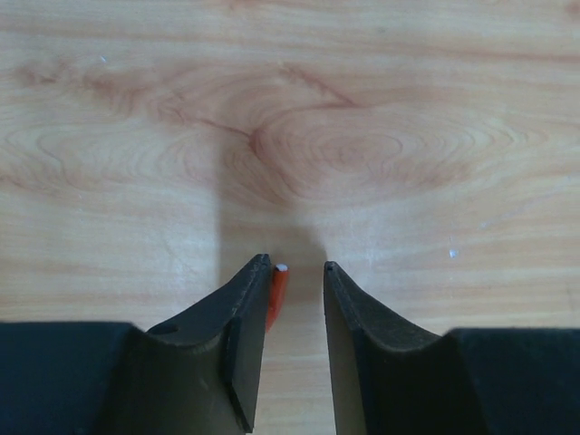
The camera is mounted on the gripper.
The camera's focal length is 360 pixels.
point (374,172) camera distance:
14.8 cm
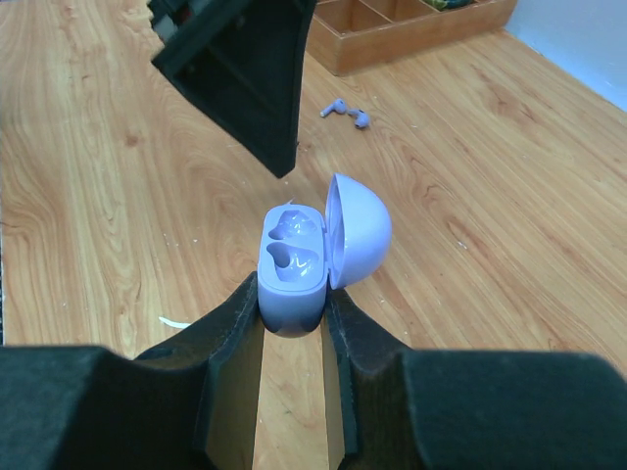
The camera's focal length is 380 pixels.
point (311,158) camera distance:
38.7 cm
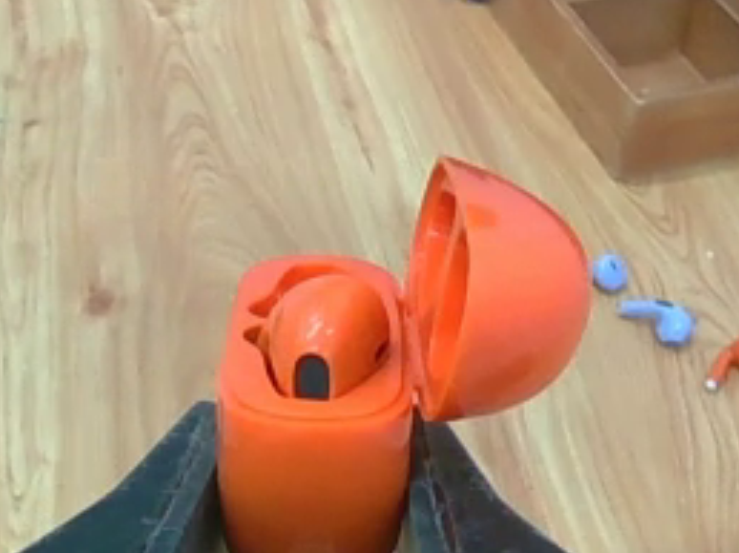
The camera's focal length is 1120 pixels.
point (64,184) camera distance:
53.0 cm
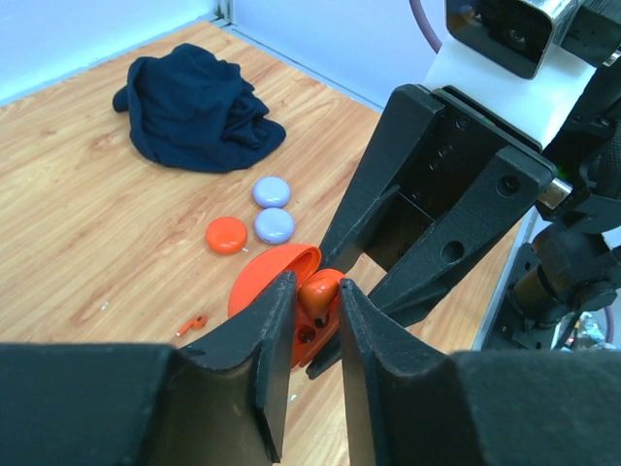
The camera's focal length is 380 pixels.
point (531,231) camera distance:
56.9 cm
